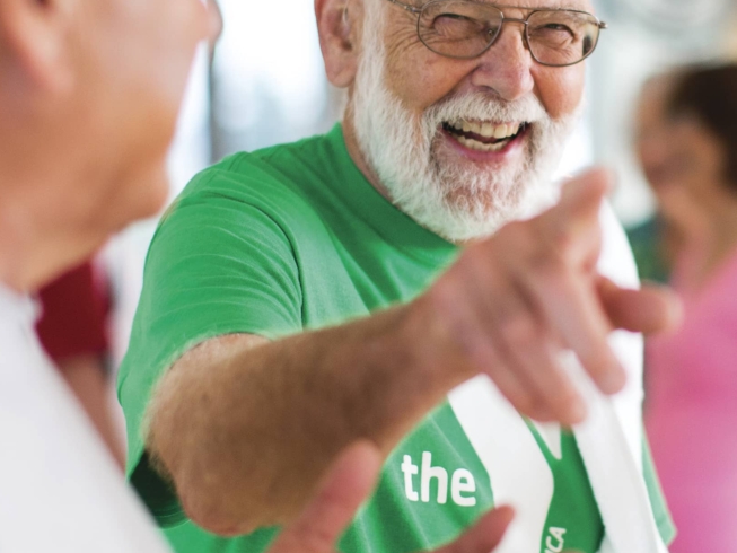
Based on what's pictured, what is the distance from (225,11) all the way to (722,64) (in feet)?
11.4

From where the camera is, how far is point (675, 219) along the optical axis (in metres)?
3.68

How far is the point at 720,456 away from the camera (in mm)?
3441

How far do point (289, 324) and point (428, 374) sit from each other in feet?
1.35

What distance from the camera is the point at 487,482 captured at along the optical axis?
4.97 feet

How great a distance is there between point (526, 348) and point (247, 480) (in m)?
0.32

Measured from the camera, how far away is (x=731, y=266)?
350 centimetres

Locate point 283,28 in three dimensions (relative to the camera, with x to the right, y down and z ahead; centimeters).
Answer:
(-36, -106, 699)

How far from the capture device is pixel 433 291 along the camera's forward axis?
0.94 meters

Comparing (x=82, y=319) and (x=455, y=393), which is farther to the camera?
(x=82, y=319)

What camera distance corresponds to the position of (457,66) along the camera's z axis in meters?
1.61

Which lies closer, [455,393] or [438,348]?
[438,348]

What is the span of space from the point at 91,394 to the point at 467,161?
2.66 meters

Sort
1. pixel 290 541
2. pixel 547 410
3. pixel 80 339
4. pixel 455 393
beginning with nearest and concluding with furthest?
pixel 547 410
pixel 290 541
pixel 455 393
pixel 80 339

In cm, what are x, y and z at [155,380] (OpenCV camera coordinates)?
(-17, 8, 130)

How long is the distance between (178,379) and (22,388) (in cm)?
46

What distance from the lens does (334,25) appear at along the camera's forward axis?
176cm

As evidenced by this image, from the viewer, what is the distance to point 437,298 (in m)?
0.93

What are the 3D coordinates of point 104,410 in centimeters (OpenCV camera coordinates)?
(-67, 34, 426)

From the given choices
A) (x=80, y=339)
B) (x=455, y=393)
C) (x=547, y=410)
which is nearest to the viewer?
(x=547, y=410)

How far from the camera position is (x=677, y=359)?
3.51 meters

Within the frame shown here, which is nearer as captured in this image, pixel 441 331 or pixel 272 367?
pixel 441 331

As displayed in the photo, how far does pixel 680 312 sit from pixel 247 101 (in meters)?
6.08
